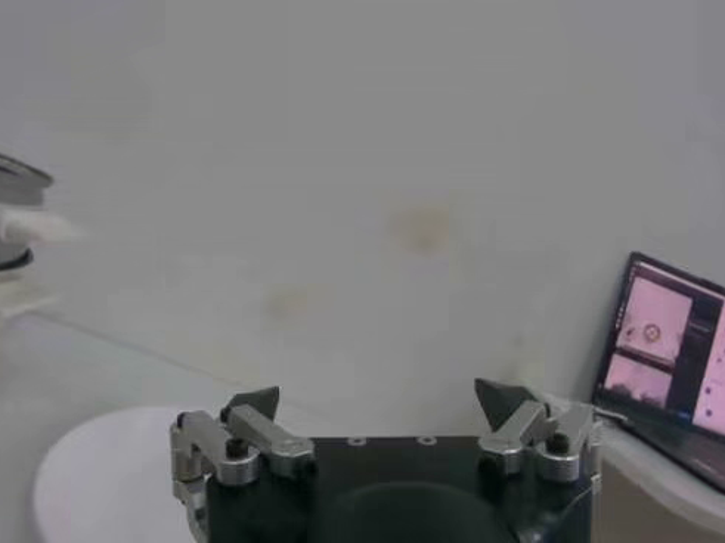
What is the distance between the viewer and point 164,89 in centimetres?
71.2

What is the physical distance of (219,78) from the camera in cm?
71.1

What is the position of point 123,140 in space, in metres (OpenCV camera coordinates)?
(-0.350, -0.191, 0.712)

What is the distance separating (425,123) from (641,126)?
34.6 cm

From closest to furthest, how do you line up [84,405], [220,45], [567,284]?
[84,405] → [220,45] → [567,284]

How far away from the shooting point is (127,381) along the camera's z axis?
0.615 metres

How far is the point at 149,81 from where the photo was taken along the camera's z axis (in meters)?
0.709

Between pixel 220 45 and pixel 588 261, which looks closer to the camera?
pixel 220 45

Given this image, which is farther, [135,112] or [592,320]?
[592,320]

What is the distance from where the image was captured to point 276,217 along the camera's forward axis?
73.4 cm

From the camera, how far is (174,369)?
0.708 metres

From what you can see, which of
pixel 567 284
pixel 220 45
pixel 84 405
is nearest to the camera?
pixel 84 405

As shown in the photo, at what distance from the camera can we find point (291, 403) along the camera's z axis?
0.758 m

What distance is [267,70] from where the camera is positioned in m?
0.714

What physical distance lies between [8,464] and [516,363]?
664mm

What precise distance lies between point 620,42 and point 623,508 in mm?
664

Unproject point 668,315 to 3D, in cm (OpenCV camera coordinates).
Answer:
(48.7, 7.0, 77.8)

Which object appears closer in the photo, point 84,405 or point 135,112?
point 84,405

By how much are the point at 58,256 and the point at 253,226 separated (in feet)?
0.940

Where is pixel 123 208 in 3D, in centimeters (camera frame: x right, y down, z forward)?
(-35.2, -9.2, 71.5)

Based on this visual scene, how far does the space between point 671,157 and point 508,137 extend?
27.2 cm

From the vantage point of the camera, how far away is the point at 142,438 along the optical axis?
0.466 metres

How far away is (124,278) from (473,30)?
63.7cm
